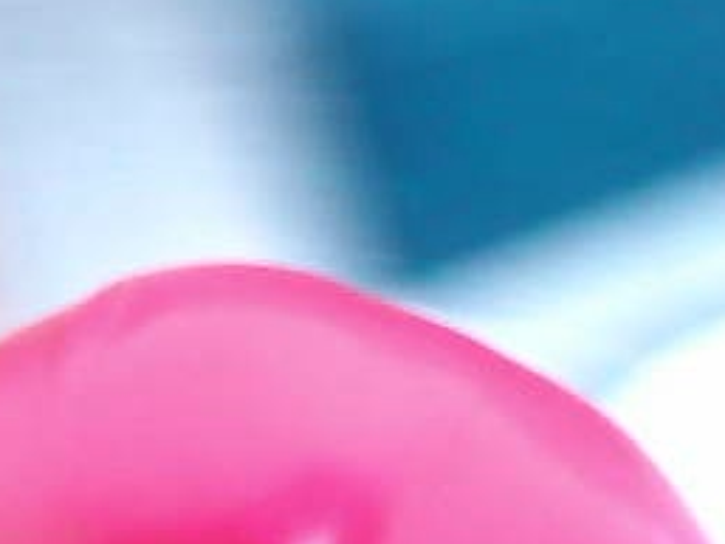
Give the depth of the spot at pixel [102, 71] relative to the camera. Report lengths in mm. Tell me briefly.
In this image, the depth of the spot at pixel [102, 71] is roughly 307 millimetres.
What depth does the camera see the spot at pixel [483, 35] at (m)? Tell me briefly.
The camera is separated from the spot at pixel [483, 35] by 0.325 metres.
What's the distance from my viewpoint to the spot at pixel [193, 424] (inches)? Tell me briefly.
The distance from the camera to the spot at pixel [193, 424] is 3.3 inches.
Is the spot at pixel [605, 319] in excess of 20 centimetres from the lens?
yes
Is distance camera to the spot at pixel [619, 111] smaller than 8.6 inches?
no
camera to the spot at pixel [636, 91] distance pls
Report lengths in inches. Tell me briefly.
The spot at pixel [636, 91] is at a depth of 13.1 inches.
